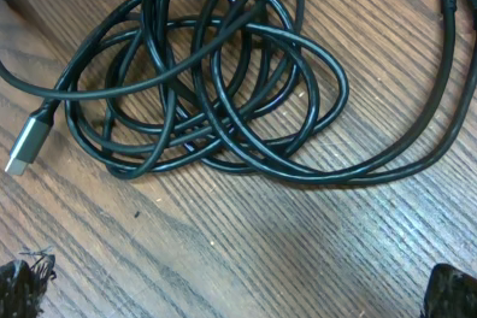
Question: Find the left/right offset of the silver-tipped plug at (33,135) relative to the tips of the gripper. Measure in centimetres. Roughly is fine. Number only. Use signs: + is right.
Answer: -10

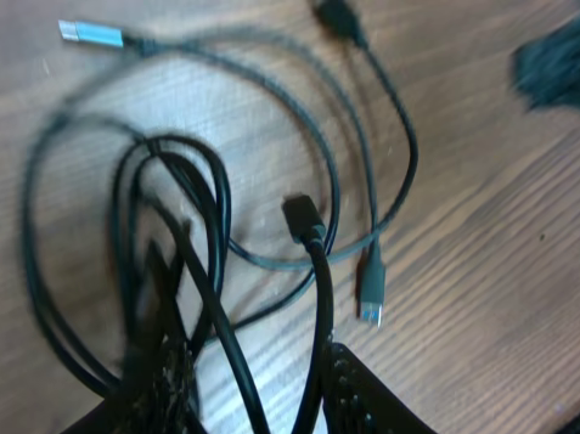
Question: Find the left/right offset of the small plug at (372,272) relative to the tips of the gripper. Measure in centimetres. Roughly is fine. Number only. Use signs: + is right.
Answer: 7

